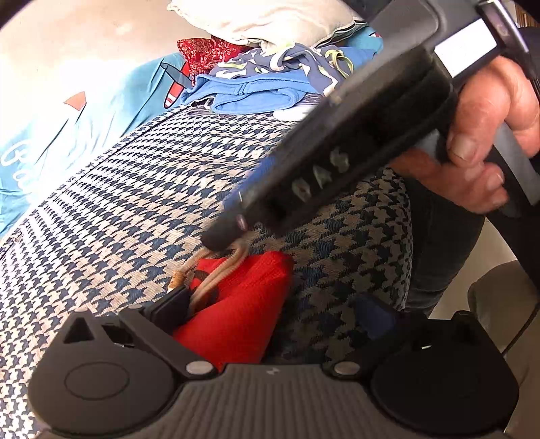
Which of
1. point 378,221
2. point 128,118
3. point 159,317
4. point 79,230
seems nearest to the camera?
point 159,317

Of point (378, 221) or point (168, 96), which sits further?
point (168, 96)

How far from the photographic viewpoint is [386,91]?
5.9 centimetres

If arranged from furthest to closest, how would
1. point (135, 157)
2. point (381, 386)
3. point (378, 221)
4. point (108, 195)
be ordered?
1. point (135, 157)
2. point (108, 195)
3. point (378, 221)
4. point (381, 386)

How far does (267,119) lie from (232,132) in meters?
0.065

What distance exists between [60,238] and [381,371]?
36.9cm

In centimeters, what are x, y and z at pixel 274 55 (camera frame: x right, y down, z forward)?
(0.3, -29.1, 34.1)

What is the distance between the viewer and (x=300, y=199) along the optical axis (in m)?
0.086

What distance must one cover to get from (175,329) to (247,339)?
1.52 inches

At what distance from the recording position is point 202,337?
10.7 centimetres

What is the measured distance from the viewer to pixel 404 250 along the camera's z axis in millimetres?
204

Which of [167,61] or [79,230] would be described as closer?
[79,230]

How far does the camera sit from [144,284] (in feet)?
0.584

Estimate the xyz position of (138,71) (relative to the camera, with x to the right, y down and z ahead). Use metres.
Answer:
(-0.350, -0.416, 0.483)

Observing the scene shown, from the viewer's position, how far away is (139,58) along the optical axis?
19.19 inches

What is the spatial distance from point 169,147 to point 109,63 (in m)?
0.386

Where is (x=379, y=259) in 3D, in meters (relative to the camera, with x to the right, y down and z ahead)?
(0.083, 0.022, 0.181)

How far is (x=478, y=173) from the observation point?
98 mm

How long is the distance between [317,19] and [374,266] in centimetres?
45.1

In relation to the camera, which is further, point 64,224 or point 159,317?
point 64,224

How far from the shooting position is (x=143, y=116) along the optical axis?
1.689 ft

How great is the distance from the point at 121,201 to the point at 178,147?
14.3 cm

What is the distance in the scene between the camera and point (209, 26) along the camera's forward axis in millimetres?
377
